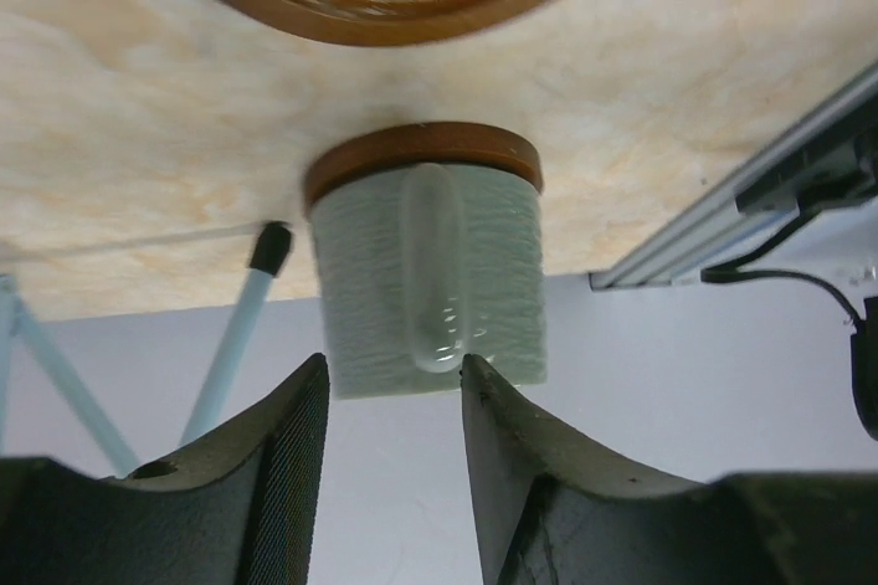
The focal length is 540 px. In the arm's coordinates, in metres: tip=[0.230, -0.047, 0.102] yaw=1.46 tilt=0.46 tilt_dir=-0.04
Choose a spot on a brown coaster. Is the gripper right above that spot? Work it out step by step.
Brown coaster: at (425, 145)
Where the gripper would land: (385, 78)
Error right in the image ≈ 0.014 m
Error up in the image ≈ -0.027 m
Image right, in the arm's axes = (cos(yaw), sin(yaw)) = (cos(1.46), sin(1.46)) = (0.111, 0.994)
Image up, in the arm's axes = (-sin(yaw), cos(yaw)) = (-0.994, 0.111)
Move = error right * image right + error up * image up = 0.014 * (0.111, 0.994) + (-0.027) * (-0.994, 0.111) = (0.028, 0.011) m
Goal = tip + move = (0.230, -0.047) + (0.028, 0.011) = (0.258, -0.036) m
Length of the move = sqrt(0.028^2 + 0.011^2) = 0.030 m
Lined up (within 0.02 m)? 0.030 >= 0.02, so no
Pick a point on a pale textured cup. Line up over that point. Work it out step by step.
Pale textured cup: at (427, 280)
Where the gripper would land: (385, 78)
Error right in the image ≈ 0.012 m
Error up in the image ≈ -0.027 m
Image right, in the arm's axes = (cos(yaw), sin(yaw)) = (cos(1.46), sin(1.46)) = (0.111, 0.994)
Image up, in the arm's axes = (-sin(yaw), cos(yaw)) = (-0.994, 0.111)
Move = error right * image right + error up * image up = 0.012 * (0.111, 0.994) + (-0.027) * (-0.994, 0.111) = (0.028, 0.009) m
Goal = tip + move = (0.230, -0.047) + (0.028, 0.009) = (0.258, -0.038) m
Length of the move = sqrt(0.028^2 + 0.009^2) = 0.029 m
Lined up to begin with (within 0.02 m)? 0.029 >= 0.02, so no
